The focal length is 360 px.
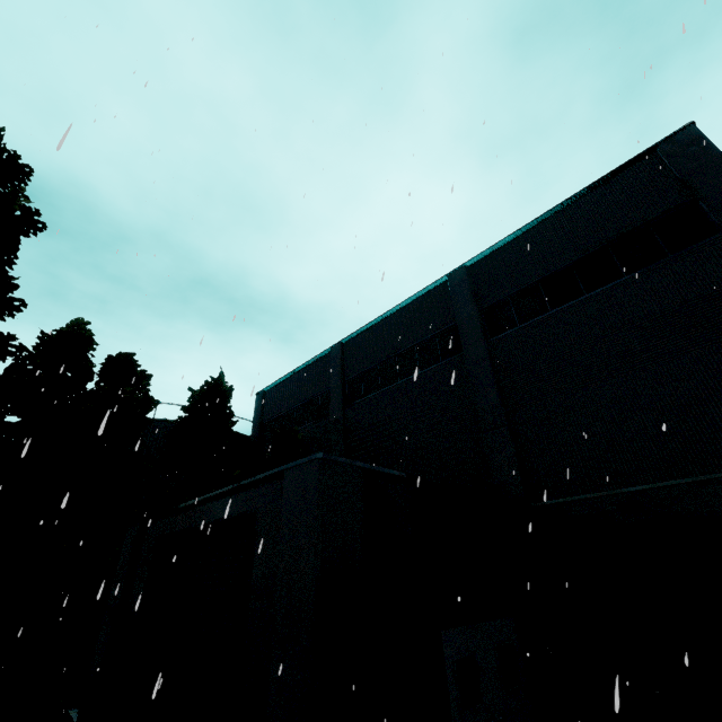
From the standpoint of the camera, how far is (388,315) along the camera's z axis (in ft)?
61.2

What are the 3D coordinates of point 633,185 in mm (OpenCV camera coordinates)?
(9062, -5835, 12008)

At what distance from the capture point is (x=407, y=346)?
664 inches

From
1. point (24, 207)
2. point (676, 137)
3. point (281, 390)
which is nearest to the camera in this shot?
point (24, 207)

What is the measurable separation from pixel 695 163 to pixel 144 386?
70.6 ft

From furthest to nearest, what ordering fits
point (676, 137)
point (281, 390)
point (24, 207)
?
point (281, 390) → point (676, 137) → point (24, 207)

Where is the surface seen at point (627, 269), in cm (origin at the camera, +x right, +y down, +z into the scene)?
(838, -289, 1134)

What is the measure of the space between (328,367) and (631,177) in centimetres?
1544

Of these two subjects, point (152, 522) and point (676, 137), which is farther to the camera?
point (676, 137)

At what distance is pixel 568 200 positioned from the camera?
13.3 meters

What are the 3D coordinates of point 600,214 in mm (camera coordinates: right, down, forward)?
(8275, -5043, 12461)

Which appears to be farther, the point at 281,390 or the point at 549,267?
the point at 281,390

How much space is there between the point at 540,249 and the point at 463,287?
3206 mm

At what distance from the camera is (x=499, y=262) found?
14836 millimetres

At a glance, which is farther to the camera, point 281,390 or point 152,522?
point 281,390

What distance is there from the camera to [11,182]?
30.5 ft

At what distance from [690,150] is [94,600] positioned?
24.8m

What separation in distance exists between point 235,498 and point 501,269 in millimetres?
12775

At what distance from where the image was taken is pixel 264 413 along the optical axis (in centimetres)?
2433

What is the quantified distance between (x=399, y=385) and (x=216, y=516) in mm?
10143

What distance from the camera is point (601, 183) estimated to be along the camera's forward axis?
1279cm

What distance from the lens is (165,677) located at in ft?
24.9

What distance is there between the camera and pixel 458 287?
15.6 metres
